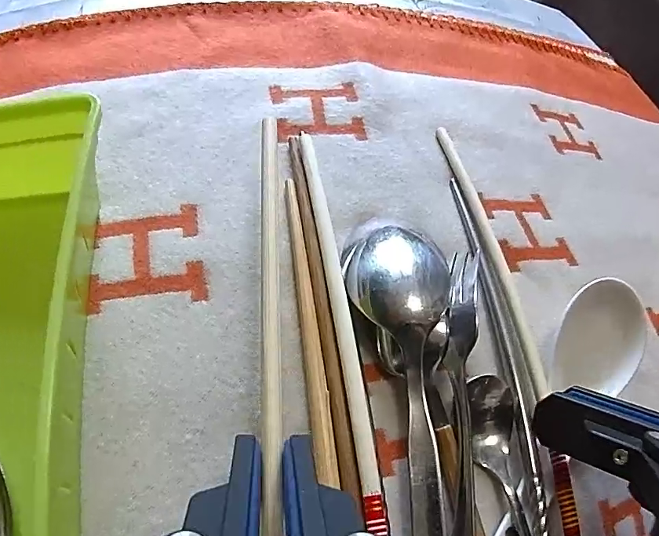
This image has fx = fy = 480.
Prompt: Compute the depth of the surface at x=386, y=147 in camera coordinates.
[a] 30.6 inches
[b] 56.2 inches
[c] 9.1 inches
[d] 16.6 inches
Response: c

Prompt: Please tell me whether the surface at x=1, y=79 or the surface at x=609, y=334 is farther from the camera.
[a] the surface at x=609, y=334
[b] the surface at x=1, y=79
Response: b

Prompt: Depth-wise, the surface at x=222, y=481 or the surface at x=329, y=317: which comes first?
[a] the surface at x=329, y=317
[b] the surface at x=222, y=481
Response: b

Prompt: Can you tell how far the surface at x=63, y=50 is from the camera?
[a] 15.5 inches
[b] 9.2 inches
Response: b

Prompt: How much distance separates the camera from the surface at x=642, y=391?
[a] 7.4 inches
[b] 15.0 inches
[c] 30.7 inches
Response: a

